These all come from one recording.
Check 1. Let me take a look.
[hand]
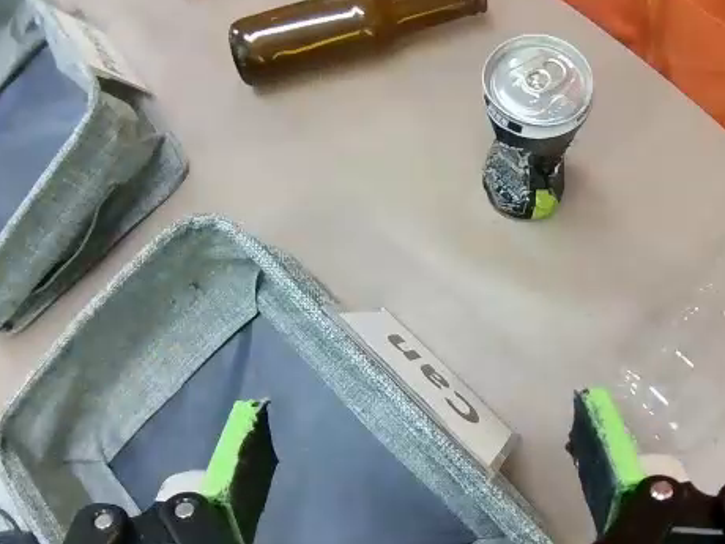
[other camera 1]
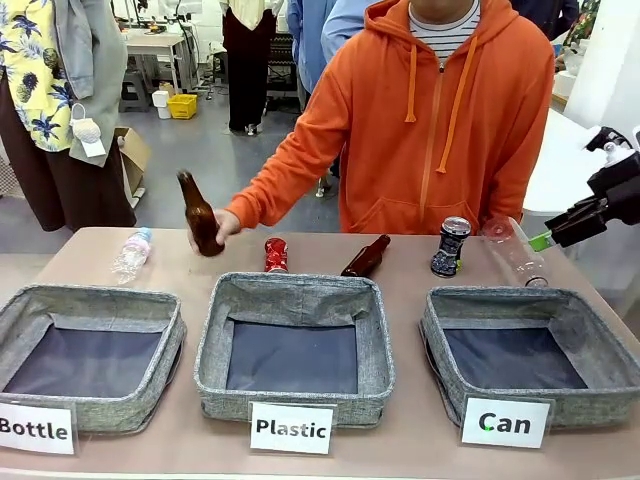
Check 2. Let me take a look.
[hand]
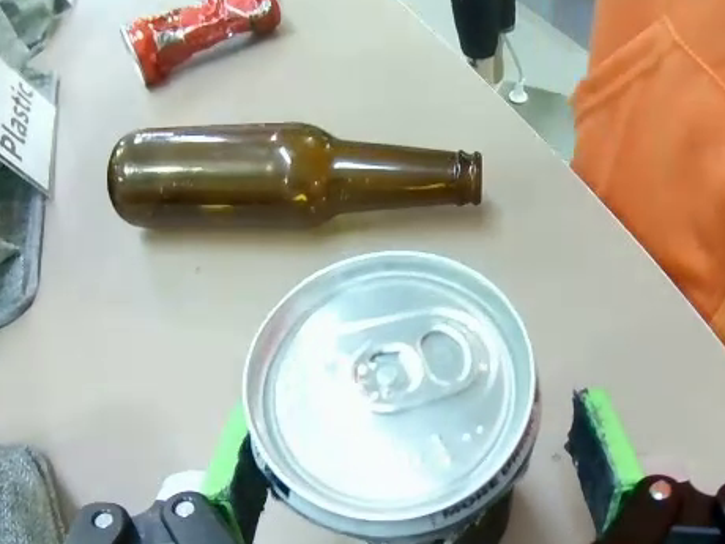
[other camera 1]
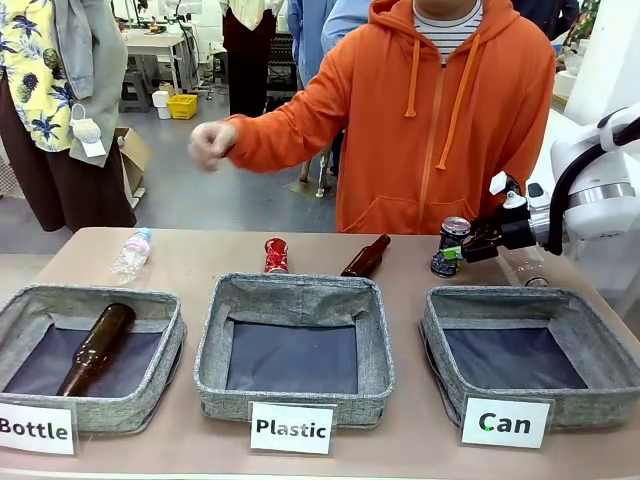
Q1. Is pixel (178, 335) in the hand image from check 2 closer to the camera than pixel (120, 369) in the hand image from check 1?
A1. Yes.

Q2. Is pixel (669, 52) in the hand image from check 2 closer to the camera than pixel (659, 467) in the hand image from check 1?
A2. No.

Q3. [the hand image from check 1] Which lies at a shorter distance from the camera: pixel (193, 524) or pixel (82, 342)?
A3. Pixel (193, 524).

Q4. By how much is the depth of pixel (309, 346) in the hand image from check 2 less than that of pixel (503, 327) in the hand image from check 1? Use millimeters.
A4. 235 millimetres.

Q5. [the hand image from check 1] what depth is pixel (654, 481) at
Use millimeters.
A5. 94 millimetres.

